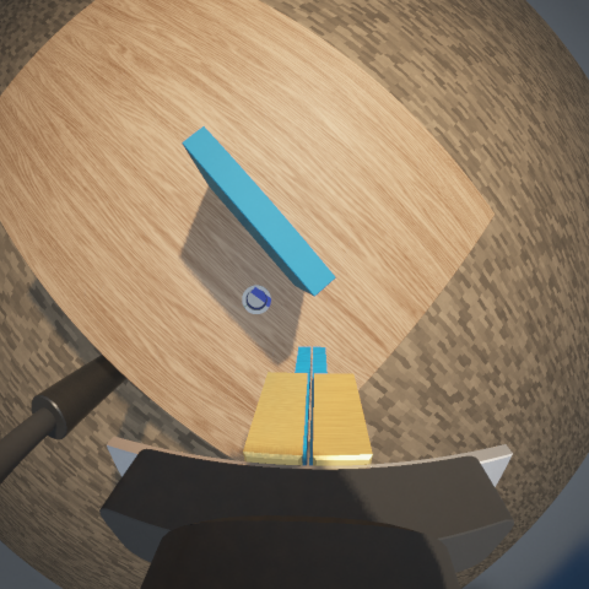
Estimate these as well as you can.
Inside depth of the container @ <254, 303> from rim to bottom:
1.9 cm
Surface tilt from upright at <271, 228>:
90 degrees
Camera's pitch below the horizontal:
81 degrees
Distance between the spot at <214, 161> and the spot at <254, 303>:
20.6 cm
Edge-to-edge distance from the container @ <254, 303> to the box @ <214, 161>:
3.1 cm
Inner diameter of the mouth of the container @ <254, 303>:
2.8 cm
